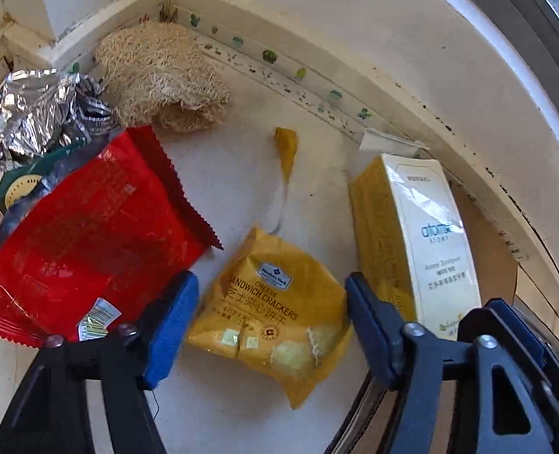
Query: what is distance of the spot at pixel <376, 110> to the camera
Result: about 17.8 cm
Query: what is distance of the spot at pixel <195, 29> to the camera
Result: about 16.0 cm
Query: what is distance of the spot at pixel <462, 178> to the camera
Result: about 19.4 cm
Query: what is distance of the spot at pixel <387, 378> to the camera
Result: about 6.6 cm
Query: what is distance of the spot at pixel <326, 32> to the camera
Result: about 15.1 cm
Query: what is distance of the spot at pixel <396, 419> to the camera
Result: about 4.6 cm
